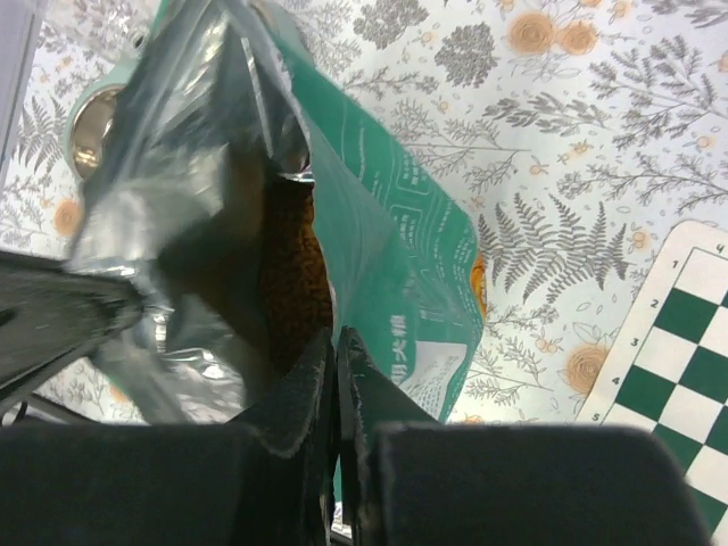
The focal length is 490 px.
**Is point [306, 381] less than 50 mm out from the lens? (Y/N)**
N.

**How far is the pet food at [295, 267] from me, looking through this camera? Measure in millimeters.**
Close to 154 mm.

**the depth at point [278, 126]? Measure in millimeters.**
Roughly 147 mm from the viewpoint.

